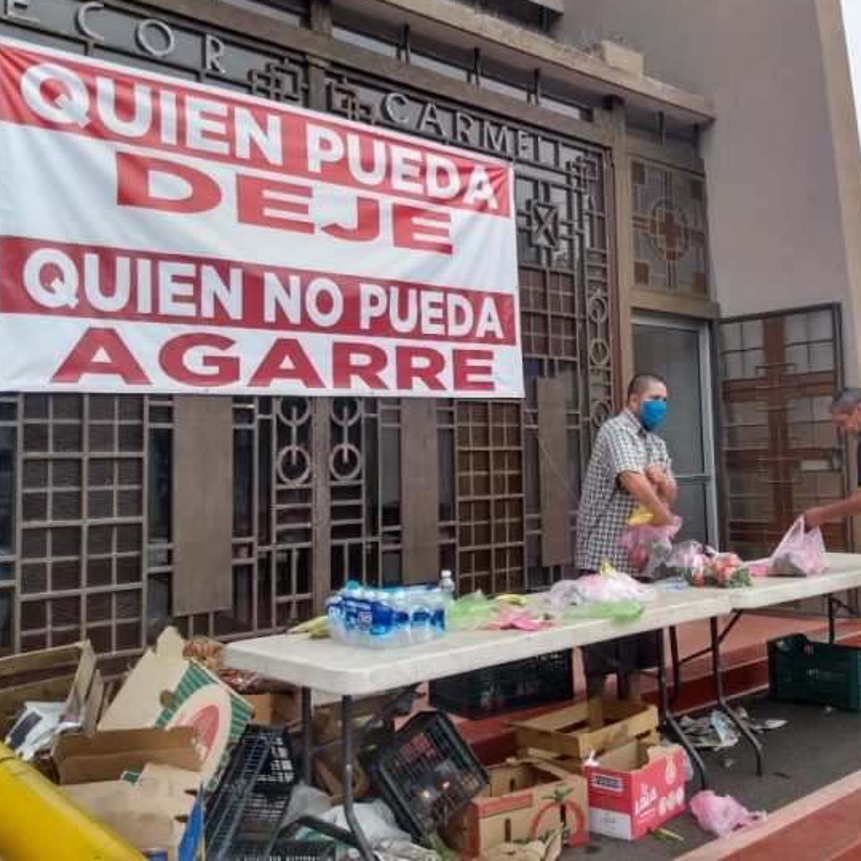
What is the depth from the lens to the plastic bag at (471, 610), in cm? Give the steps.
Opposite edges: (445, 610), (495, 610)
True size across the view: about 19.7 cm
Size in the image = 495 - 445 = 50 px
Focal length: about 960 px
Depth = focal length * true size / size in the image = 960 * 19.7 / 50 = 378.2 cm
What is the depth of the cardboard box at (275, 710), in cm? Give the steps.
Opposite edges: (242, 698), (300, 704)
True size across the view: about 24.5 cm
Size in the image = sqrt((300 - 242)^2 + (704 - 698)^2) = 58 px
Depth = focal length * true size / size in the image = 960 * 24.5 / 58 = 405.5 cm
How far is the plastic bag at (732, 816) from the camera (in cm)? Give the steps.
Opposite edges: (694, 794), (755, 824)
True size across the view: about 26.9 cm
Size in the image = sqrt((755 - 694)^2 + (824 - 794)^2) = 68 px
Depth = focal length * true size / size in the image = 960 * 26.9 / 68 = 379.8 cm
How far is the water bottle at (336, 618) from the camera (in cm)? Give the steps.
Opposite edges: (333, 592), (342, 641)
True size across the view: about 17.7 cm
Size in the image = sqrt((342 - 333)^2 + (641 - 592)^2) = 50 px
Depth = focal length * true size / size in the image = 960 * 17.7 / 50 = 339.8 cm
